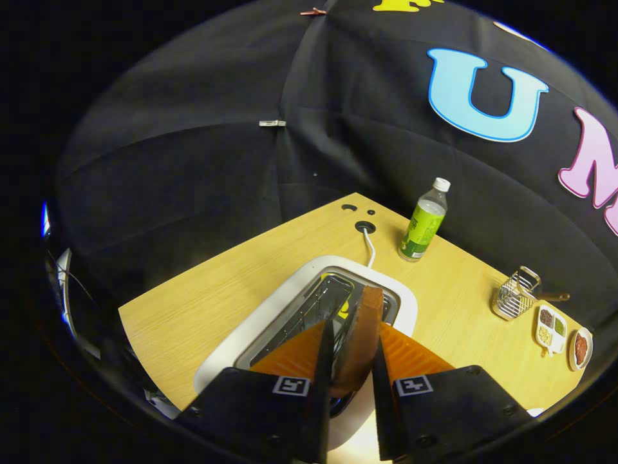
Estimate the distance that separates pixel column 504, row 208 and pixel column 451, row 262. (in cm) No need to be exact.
24 cm
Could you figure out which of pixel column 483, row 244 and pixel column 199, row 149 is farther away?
Pixel column 199, row 149
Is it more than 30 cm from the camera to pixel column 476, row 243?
Yes
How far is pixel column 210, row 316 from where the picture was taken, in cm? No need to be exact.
32 cm
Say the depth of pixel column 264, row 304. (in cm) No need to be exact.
16 cm
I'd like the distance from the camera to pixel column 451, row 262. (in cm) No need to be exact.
44 cm
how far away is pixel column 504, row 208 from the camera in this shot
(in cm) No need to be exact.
38 cm
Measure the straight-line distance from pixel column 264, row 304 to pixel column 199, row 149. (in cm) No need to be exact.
61 cm
